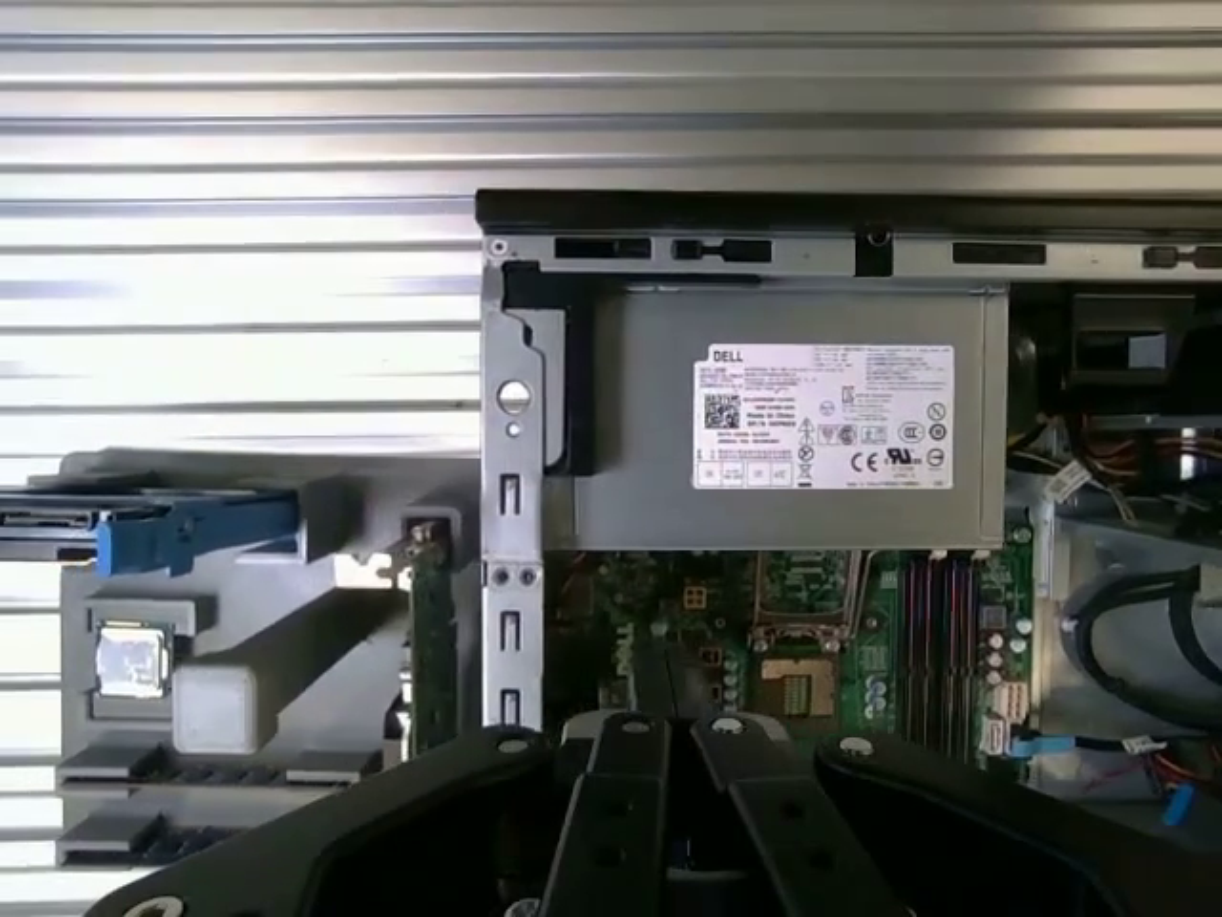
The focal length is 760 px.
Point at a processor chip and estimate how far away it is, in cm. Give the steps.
Position in the image: (134, 650)
Edge pixels: (132, 625), (132, 698)
Span in the image = 698 - 625 = 73 px
Actual span ≈ 3.5 cm
Depth = focal length · actual span / span in the image = 760 · 3.5 / 73 = 36.4 cm
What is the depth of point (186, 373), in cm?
37.6
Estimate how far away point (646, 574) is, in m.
0.37
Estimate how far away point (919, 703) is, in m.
0.37
